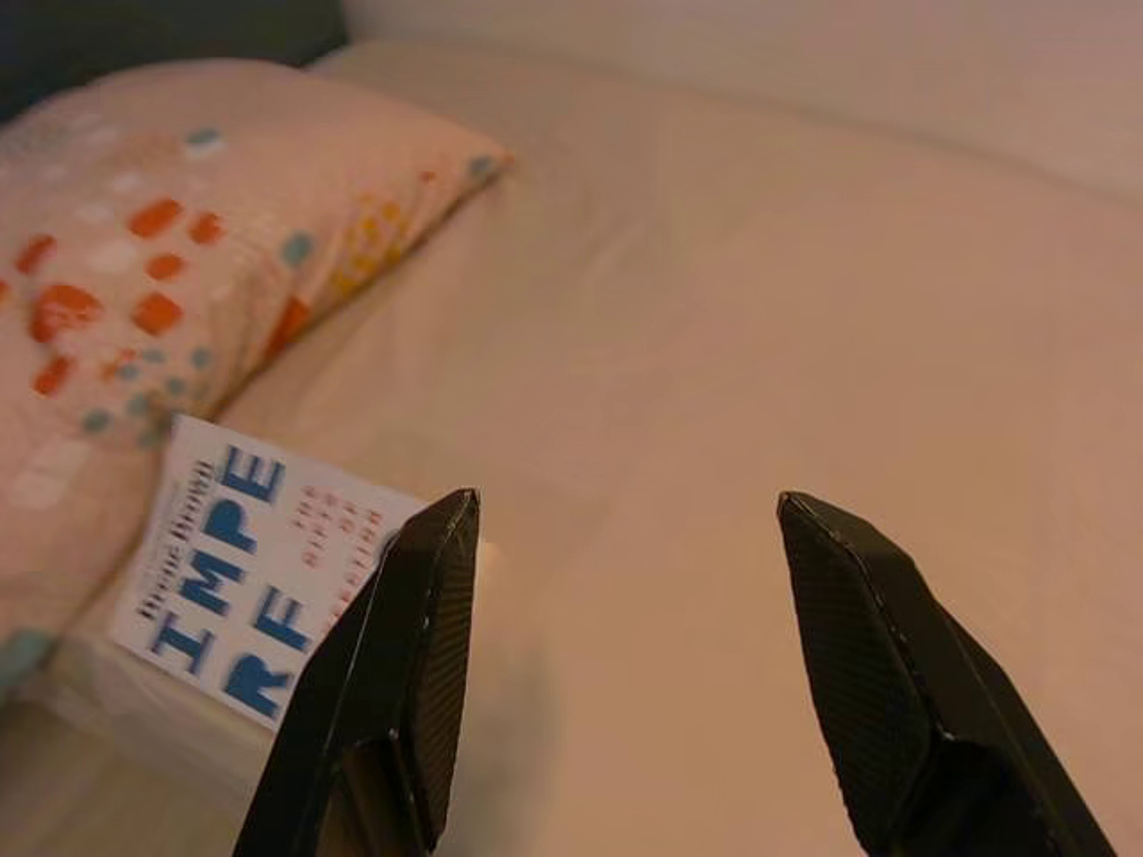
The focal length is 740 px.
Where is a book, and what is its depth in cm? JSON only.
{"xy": [263, 536], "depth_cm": 43.4}
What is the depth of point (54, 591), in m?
0.446
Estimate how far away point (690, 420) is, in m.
0.532
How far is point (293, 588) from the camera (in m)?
0.421
